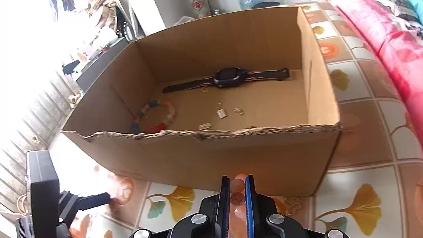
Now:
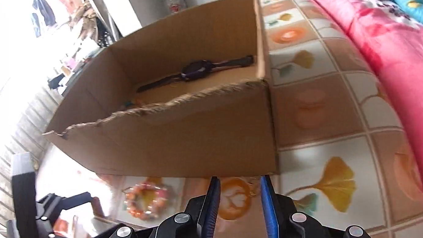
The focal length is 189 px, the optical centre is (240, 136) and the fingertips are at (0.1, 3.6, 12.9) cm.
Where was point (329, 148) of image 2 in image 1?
[361, 175]
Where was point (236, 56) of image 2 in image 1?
[272, 68]
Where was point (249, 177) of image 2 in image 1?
[286, 197]
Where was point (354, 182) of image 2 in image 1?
[380, 209]
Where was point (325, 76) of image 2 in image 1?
[359, 101]
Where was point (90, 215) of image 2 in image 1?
[107, 217]
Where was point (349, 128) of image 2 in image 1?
[380, 157]
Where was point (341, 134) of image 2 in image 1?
[371, 162]
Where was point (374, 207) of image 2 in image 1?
[394, 233]
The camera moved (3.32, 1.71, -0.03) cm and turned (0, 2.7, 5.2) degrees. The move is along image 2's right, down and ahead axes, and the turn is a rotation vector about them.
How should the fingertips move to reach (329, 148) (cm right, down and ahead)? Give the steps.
Same point in image 1: (361, 175)
Lens distortion: too large to triangulate
Depth by eye ≈ 16.7 cm
Right of the camera ≈ 8.5 cm
Down from the camera ≈ 1.1 cm
From the fingertips = (right, down, depth) − fingertips = (8.5, 1.1, 16.7) − (0.1, 3.6, 12.9) = (8.4, -2.5, 3.8) cm
Between the fingers? no
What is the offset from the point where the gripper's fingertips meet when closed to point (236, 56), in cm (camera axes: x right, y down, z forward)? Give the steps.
Same point in image 1: (272, 68)
Lens distortion: small
Corrected for the turn = (272, 68) rotated by (0, -2.7, -5.2) degrees = (257, 66)
Disparity in x = 257 − 236 = 21 px
Pixels from centre = 257 − 240 = 17 px
Depth = (focal length × move right − pixels from centre × move ahead) ÷ disparity = (189 × 3.32 − 17 × (-0.03)) ÷ 21 = (627.48 − (-0.51)) ÷ 21 = 627.99 ÷ 21 = 29.9 cm
Right of the camera ≈ -0.6 cm
Down from the camera ≈ -13.5 cm
From the fingertips = (right, down, depth) − fingertips = (-0.6, -13.5, 29.9) − (0.1, 3.6, 12.9) = (-0.7, -17.1, 17.0) cm
Between the fingers? no
